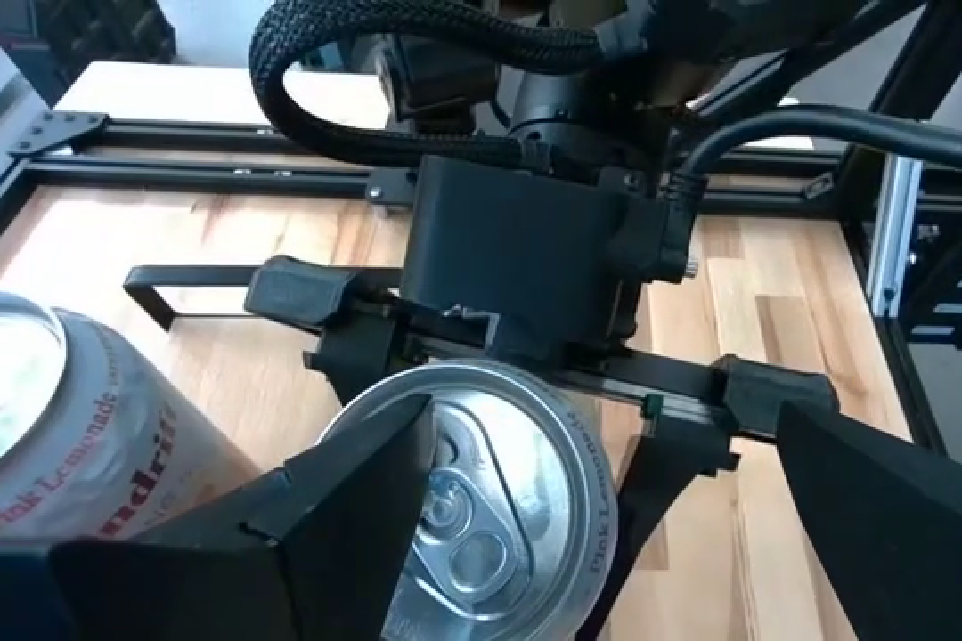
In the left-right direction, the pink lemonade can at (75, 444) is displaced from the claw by 11 centimeters left.
